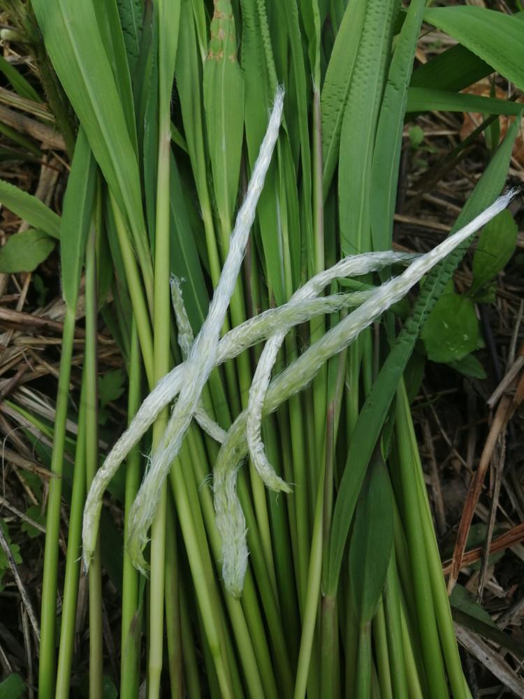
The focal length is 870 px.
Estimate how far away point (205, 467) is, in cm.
23.3
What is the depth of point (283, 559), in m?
0.233
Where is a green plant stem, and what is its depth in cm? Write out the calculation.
Location: (135, 293)
Edges: (110, 194), (151, 387)
Size in the image = sqrt((151 - 110)^2 + (387 - 194)^2) = 197 px
Real size ≈ 5.3 cm
Depth = focal length * real size / size in the image = 870 * 5.3 / 197 = 23.4 cm
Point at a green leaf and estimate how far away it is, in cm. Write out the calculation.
Location: (77, 217)
Edges: (68, 304), (84, 131)
Size in the image = sqrt((84 - 68)^2 + (304 - 131)^2) = 174 px
Real size ≈ 4.8 cm
Depth = focal length * real size / size in the image = 870 * 4.8 / 174 = 24.0 cm
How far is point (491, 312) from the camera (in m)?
0.313
